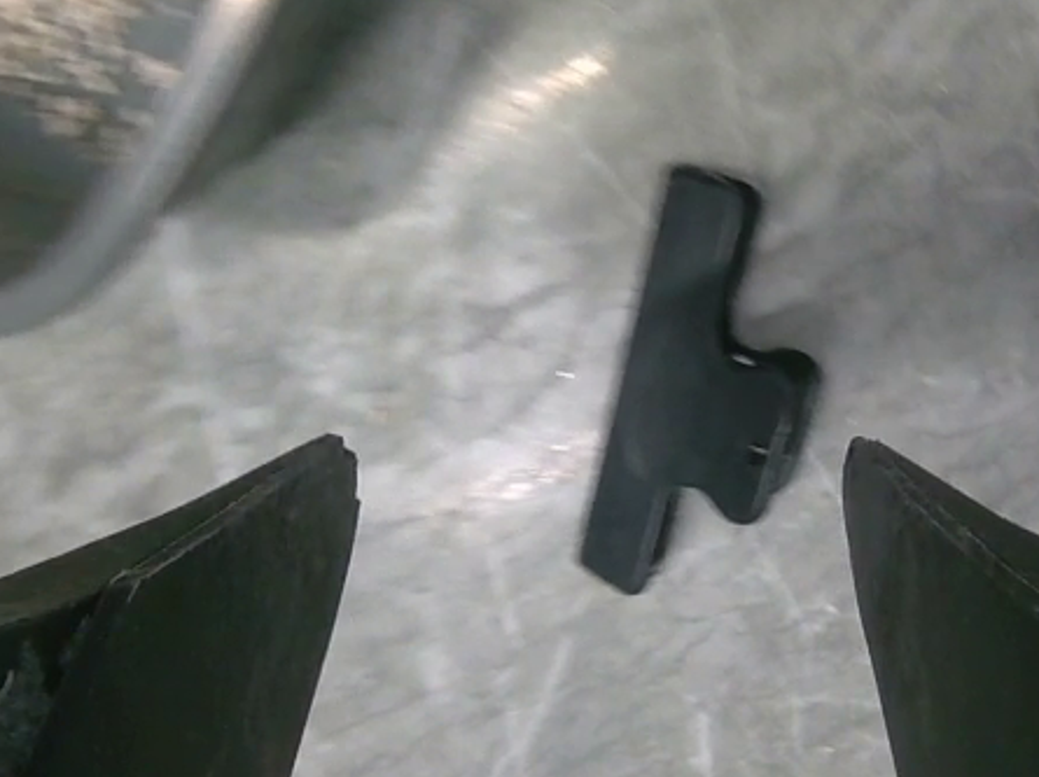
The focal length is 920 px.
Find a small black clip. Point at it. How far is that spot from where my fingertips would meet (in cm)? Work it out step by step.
Where the fingertips would meet: at (596, 462), depth ≈ 14.9 cm
Small black clip: at (713, 411), depth ≈ 19.7 cm
Forward = object depth − fingertip depth = 19.7 − 14.9 = 4.8 cm
Right of the fingertips ≈ 2.3 cm
Down from the fingertips ≈ -0.5 cm
Distance = √(forward² + right² + down²) = √(4.8² + 2.3² + (-0.5)²) = 5.3 cm
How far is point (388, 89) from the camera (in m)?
0.207
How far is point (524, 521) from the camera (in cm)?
23.3
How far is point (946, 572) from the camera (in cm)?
10.0
